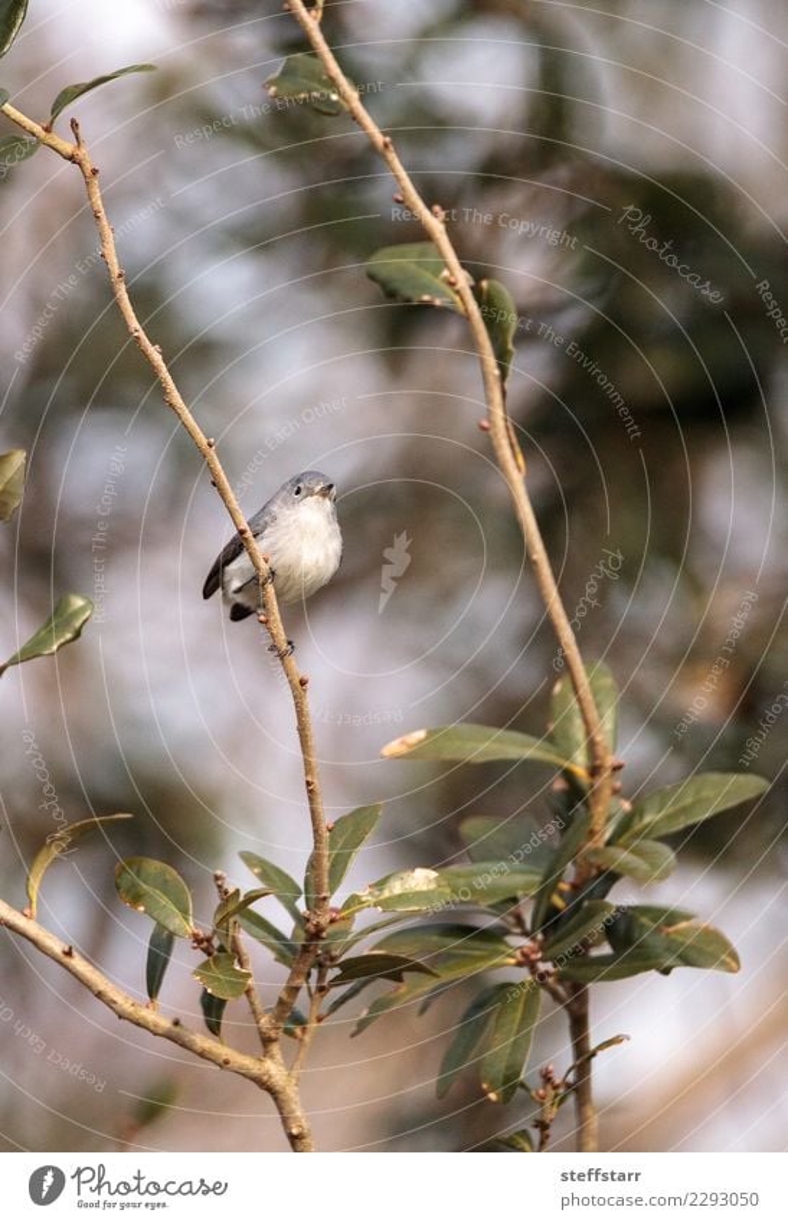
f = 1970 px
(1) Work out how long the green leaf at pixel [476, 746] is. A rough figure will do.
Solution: 81 millimeters
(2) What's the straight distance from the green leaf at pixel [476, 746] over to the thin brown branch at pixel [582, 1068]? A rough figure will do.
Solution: 134 millimeters
